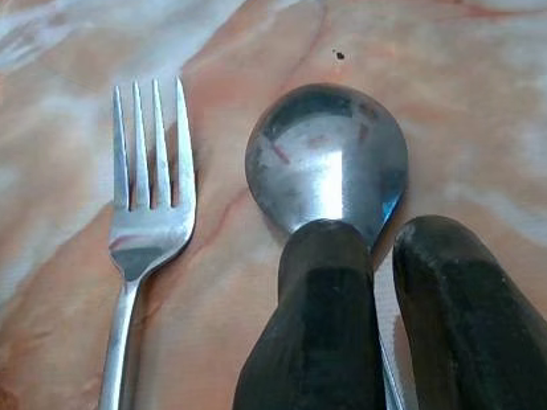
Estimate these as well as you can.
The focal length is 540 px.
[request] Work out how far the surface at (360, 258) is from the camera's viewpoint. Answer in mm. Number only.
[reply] 91
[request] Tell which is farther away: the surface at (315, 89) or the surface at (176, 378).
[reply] surface at (315, 89)
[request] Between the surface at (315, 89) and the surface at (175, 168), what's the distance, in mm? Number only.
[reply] 45
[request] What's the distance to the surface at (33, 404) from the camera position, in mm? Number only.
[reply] 127
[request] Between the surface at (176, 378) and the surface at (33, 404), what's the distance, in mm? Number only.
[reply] 34
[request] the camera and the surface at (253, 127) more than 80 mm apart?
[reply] Yes
